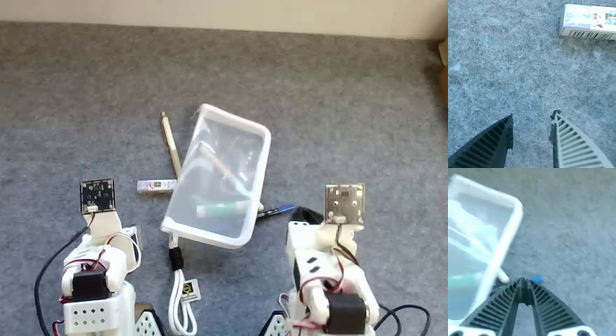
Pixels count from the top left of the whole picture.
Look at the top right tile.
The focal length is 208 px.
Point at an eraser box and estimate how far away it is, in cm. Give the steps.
Pixel: (608, 21)
Edges: (608, 39), (611, 7)
Apparent span = √((611 - 608)² + (39 - 7)²) = 32 px
Actual span ≈ 2.4 cm
Depth = focal length · actual span / apparent span = 208 · 2.4 / 32 = 15.6 cm
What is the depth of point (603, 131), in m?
0.160
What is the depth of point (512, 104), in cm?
16.2
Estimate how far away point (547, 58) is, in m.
0.169
